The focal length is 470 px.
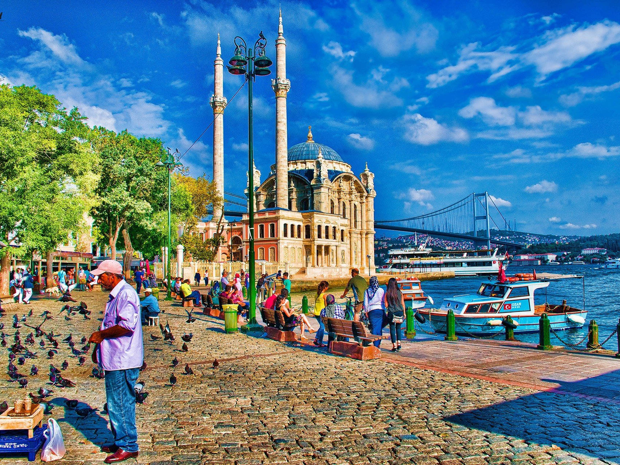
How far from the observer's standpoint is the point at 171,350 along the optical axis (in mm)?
10643

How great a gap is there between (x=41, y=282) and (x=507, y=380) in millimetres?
29957

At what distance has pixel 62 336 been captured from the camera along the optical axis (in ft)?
39.8

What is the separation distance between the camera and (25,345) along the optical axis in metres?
10.5

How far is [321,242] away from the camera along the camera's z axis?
59902mm

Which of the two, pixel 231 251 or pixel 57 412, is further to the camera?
pixel 231 251

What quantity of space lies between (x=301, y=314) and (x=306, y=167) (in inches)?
2559

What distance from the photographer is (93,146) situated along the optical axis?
1239 inches

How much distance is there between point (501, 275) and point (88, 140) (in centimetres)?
2255

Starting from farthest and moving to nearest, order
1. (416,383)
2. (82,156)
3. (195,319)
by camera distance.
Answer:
(82,156) → (195,319) → (416,383)

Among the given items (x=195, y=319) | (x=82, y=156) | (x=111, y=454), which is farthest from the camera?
(x=82, y=156)

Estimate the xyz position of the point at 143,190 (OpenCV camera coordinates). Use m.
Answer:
(-11.33, -2.87, 32.06)

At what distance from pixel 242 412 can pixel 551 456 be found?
11.6 feet

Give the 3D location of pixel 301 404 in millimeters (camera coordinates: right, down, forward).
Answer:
(-120, 2331, 6413)

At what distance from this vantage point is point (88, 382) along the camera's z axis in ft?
24.9

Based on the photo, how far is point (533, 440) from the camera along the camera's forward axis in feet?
17.0

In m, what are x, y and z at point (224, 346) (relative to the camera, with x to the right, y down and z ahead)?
(-2.05, 2.73, 11.33)

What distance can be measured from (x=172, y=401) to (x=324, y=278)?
48.9 metres

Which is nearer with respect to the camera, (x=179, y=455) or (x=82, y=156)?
(x=179, y=455)

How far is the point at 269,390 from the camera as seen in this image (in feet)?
23.4

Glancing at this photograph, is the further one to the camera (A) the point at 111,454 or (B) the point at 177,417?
(B) the point at 177,417

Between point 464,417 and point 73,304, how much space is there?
727 inches

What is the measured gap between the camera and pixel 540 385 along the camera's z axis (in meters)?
7.56
